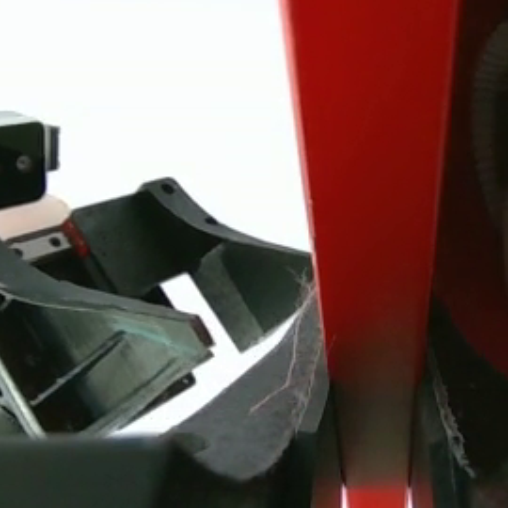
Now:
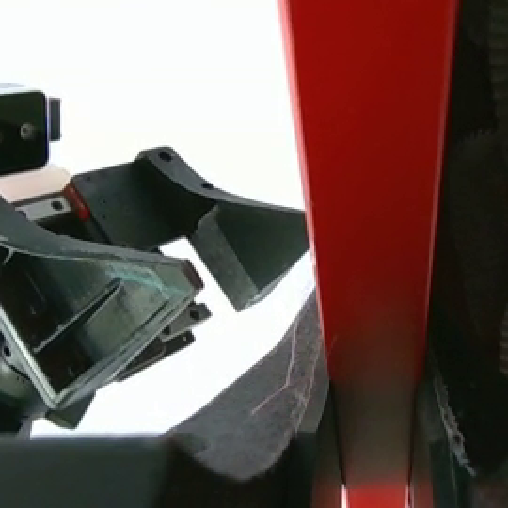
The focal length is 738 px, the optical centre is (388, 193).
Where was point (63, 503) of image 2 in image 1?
on the gripper
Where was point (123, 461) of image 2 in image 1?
on the gripper
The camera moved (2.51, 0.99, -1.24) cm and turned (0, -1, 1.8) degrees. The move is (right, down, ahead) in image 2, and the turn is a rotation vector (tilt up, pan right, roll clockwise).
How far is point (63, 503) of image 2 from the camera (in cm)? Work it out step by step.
Same point in image 1: it moves with the camera, so can't triangulate
Estimated depth ~ 3.2 cm
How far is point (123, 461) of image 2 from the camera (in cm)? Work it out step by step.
Same point in image 1: it moves with the camera, so can't triangulate
Estimated depth ~ 3.7 cm
